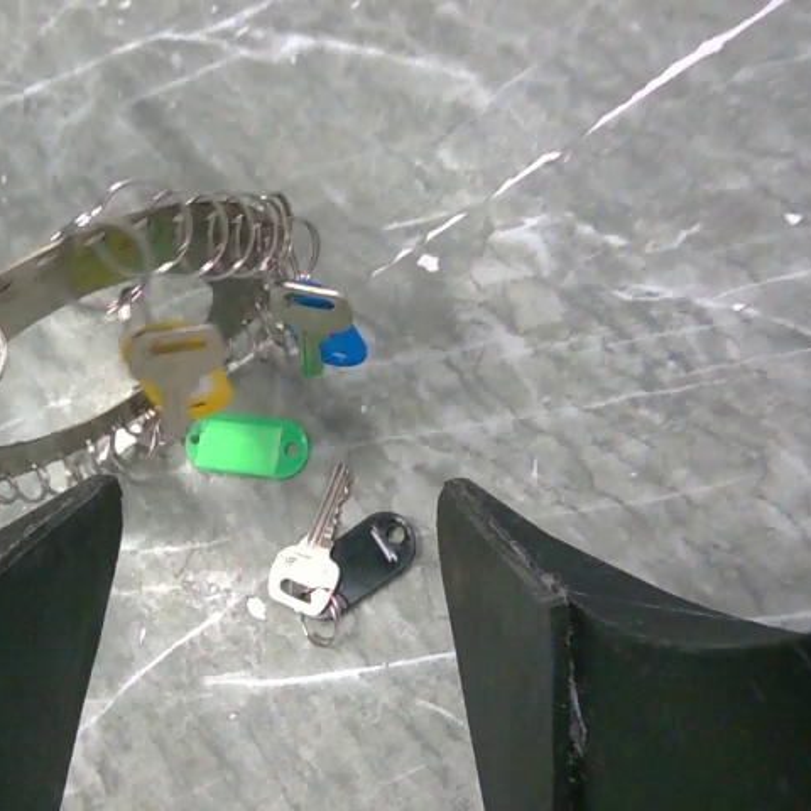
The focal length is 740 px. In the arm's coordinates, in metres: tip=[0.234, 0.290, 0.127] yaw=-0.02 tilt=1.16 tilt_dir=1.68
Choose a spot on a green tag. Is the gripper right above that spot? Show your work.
Green tag: pixel (237, 443)
Spot straight below the gripper: (388, 540)
Error right in the image ~ -0.056 m
Error up in the image ~ 0.037 m
Image right, in the arm's axes = (cos(yaw), sin(yaw)) = (cos(-0.02), sin(-0.02)) = (1.000, -0.020)
Image up, in the arm's axes = (-sin(yaw), cos(yaw)) = (0.020, 1.000)
Move = error right * image right + error up * image up = -0.056 * (1.000, -0.020) + 0.037 * (0.020, 1.000) = (-0.055, 0.038) m
Target = tip + move = (0.234, 0.290) + (-0.055, 0.038) = (0.179, 0.328) m
Length of the move = sqrt((-0.055)**2 + 0.038**2) = 0.067 m
Lined up (within 0.02 m)? 0.067 >= 0.02, so no
